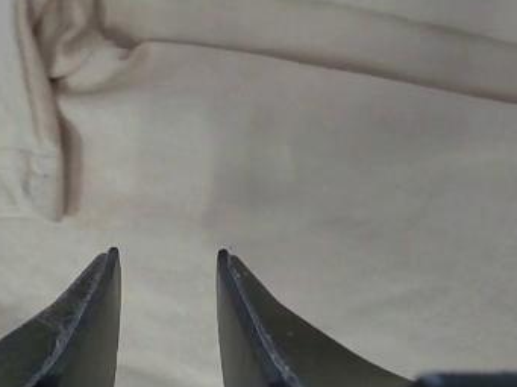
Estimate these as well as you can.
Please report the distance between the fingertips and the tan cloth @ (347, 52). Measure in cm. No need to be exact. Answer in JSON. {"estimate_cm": 7}
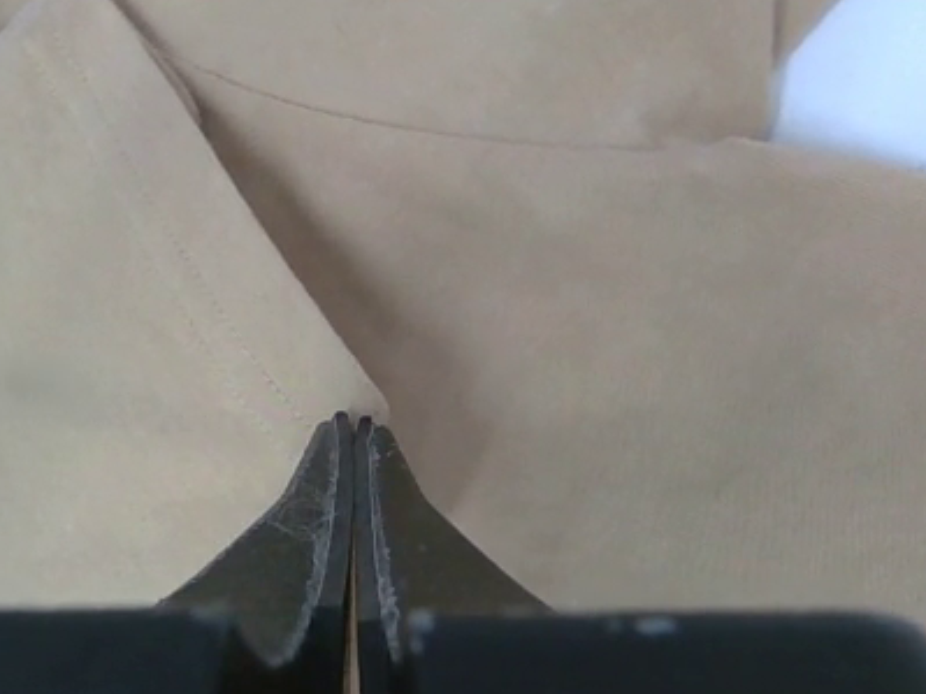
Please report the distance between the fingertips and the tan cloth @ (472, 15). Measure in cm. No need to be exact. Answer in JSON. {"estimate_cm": 9}
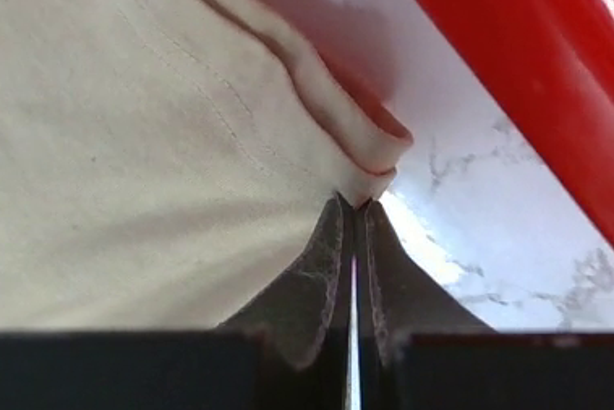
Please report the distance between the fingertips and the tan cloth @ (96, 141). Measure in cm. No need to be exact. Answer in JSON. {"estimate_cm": 8}
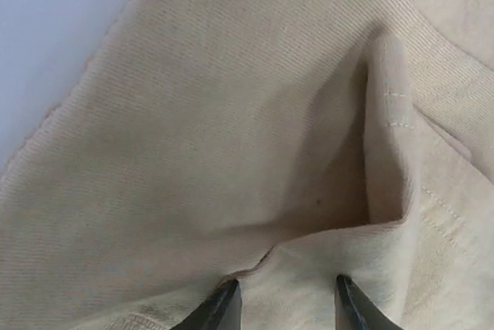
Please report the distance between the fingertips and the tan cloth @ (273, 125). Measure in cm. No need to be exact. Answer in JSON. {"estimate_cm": 5}
